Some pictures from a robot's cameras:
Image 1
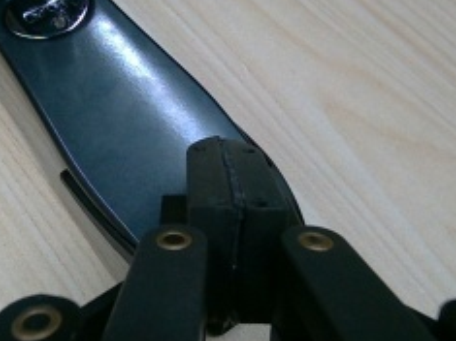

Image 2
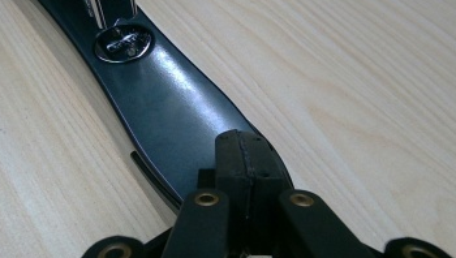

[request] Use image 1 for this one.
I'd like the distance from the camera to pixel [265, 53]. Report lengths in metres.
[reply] The depth is 0.156 m.
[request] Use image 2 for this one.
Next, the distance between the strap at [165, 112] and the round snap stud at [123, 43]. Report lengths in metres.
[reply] Roughly 0.042 m.
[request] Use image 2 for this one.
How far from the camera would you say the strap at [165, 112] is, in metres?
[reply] It's about 0.120 m away.
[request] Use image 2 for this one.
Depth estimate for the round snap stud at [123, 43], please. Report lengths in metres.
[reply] 0.132 m.
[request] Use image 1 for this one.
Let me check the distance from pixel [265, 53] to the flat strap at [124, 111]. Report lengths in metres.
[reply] Around 0.063 m, point to point.
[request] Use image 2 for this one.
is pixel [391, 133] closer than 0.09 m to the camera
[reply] no
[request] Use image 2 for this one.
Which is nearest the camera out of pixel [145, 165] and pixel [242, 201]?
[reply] Pixel [242, 201] is in front.
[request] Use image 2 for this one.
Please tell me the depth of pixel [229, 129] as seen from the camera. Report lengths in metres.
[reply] Depth: 0.112 m.
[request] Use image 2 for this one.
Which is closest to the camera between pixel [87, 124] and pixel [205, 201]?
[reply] Pixel [205, 201] sits closer.
